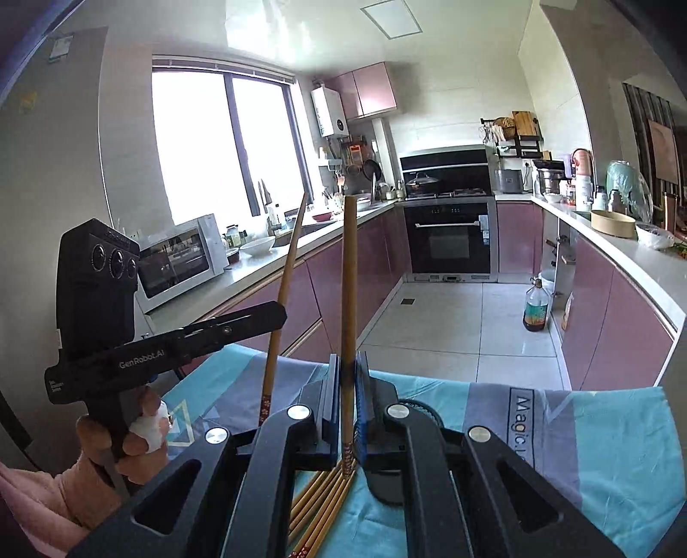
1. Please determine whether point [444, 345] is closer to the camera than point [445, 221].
Yes.
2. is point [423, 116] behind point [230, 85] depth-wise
Yes.
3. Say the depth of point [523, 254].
About 6.1 ft.
